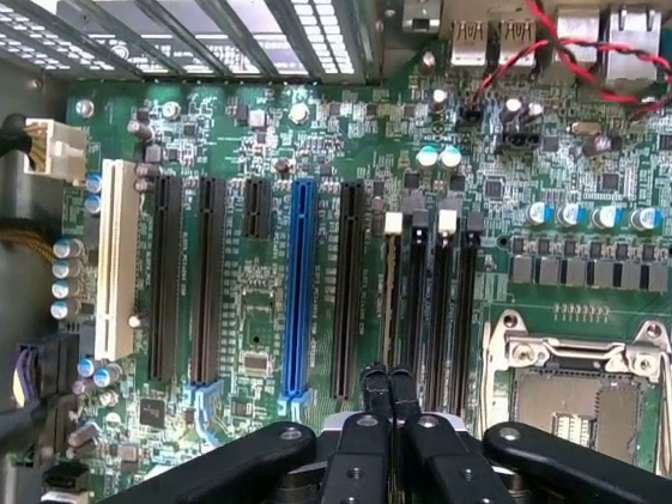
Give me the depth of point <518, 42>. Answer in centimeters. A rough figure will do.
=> 18 cm
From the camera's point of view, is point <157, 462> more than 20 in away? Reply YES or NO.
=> NO
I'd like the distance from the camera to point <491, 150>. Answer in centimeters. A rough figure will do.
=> 19 cm
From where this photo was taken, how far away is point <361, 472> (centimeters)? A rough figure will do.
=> 9 cm
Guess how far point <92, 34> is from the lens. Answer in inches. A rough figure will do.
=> 7 in
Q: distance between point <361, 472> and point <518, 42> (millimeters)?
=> 163 mm
